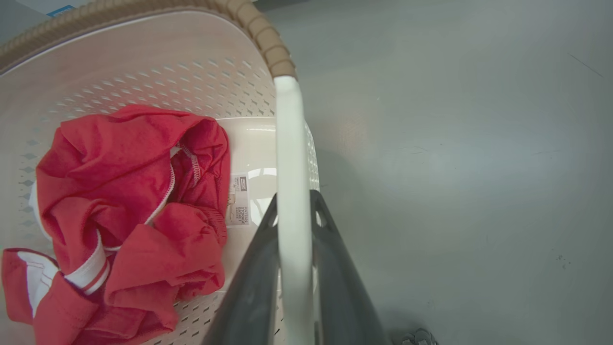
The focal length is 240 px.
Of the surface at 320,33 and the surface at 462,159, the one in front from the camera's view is the surface at 462,159.
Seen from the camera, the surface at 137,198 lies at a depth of 189 millimeters.
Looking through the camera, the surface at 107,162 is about 178 millimeters away.
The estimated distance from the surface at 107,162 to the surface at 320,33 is 230 millimeters.
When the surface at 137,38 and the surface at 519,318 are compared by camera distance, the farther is the surface at 519,318.
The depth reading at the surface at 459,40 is 207 millimeters.
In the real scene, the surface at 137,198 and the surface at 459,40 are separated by 310 millimeters, point to point.
